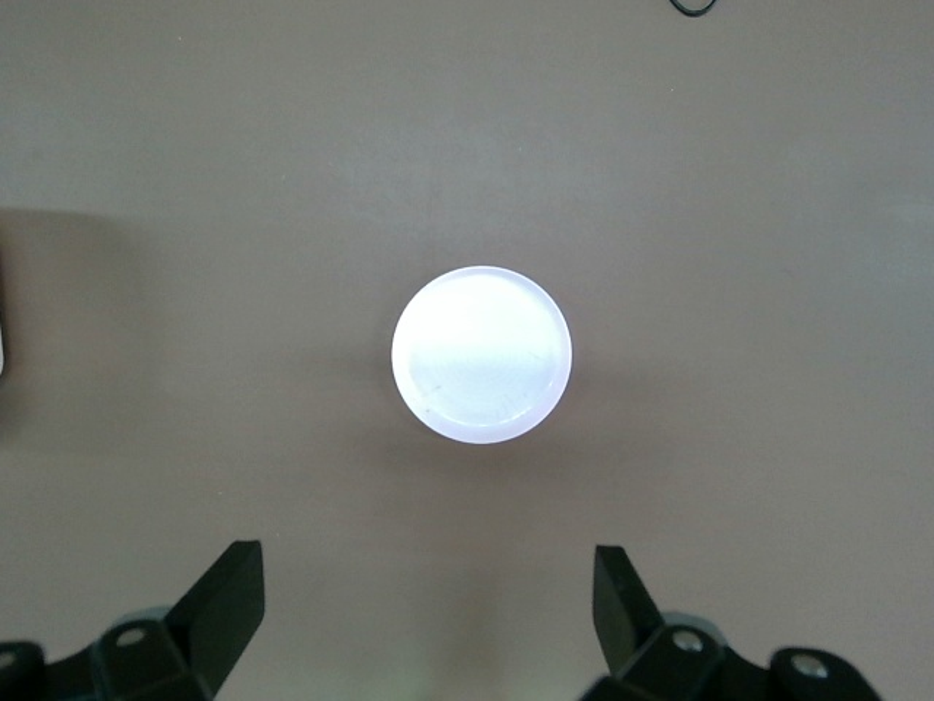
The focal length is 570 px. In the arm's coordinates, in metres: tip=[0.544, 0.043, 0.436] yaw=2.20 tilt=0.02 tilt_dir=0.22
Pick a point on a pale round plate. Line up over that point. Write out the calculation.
Pale round plate: at (480, 355)
Where the gripper would land: (460, 353)
Error right in the image ~ 0.022 m
Error up in the image ~ -0.002 m
Image right, in the arm's axes = (cos(yaw), sin(yaw)) = (cos(2.20), sin(2.20)) = (-0.589, 0.808)
Image up, in the arm's axes = (-sin(yaw), cos(yaw)) = (-0.808, -0.589)
Move = error right * image right + error up * image up = 0.022 * (-0.589, 0.808) + (-0.002) * (-0.808, -0.589) = (-0.011, 0.019) m
Target = tip + move = (0.544, 0.043) + (-0.011, 0.019) = (0.533, 0.062) m
Distance to move = sqrt((-0.011)**2 + 0.019**2) = 0.022 m
Lined up before the move (within 0.02 m)? 0.022 >= 0.02, so no
